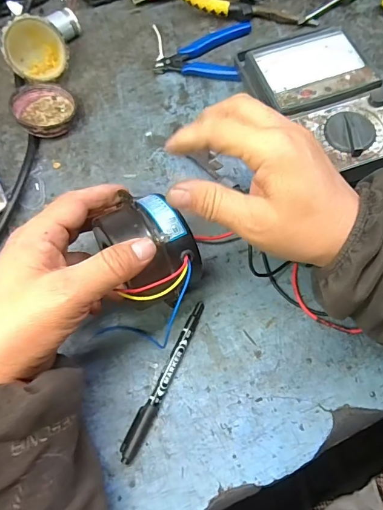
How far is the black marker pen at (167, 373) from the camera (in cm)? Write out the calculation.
Edge pixels: (203, 303), (122, 463)
Actual span across the line of sight ≈ 15.0 cm
Span in the image = √((203 − 122)² + (463 − 303)²) = 179 px
Focal length ≈ 390 px
Depth = focal length × actual span ÷ span in the image = 390 × 15.0 ÷ 179 = 32.7 cm
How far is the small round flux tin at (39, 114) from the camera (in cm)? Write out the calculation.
Edge pixels: (11, 110), (77, 110)
Actual span across the line of sight ≈ 7.1 cm
Span in the image = 77 − 11 = 66 px
Depth = focal length × actual span ÷ span in the image = 390 × 7.1 ÷ 66 = 42.0 cm
